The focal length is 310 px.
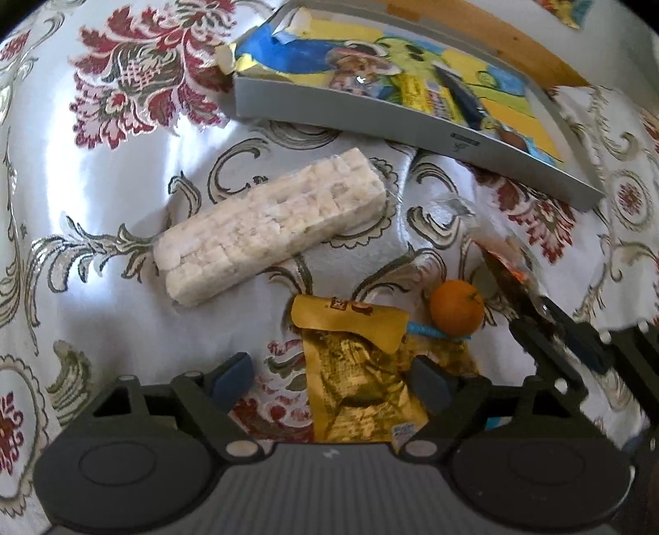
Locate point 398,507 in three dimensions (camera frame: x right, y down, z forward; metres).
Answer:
(0.011, 0.038, 0.042)

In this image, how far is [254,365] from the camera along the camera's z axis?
0.147 m

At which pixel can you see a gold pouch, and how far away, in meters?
(358, 371), 0.147 meters

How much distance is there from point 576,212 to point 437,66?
225 mm

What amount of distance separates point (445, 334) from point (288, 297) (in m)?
0.096

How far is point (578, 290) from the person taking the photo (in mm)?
216

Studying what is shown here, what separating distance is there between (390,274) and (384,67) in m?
0.235

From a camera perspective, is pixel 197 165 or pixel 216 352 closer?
pixel 216 352

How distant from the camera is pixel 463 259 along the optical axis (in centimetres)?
19.5

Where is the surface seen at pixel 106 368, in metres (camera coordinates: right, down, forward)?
(-0.094, 0.034, 0.098)

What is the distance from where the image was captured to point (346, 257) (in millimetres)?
170

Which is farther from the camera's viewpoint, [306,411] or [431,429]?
[306,411]

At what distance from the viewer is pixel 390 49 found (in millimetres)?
280

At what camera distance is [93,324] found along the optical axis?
0.103m

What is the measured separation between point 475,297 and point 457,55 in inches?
14.02

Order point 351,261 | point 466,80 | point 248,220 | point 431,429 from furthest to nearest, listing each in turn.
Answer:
point 466,80, point 351,261, point 248,220, point 431,429

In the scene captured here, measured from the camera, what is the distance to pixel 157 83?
0.153 meters

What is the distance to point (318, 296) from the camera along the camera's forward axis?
16.8cm
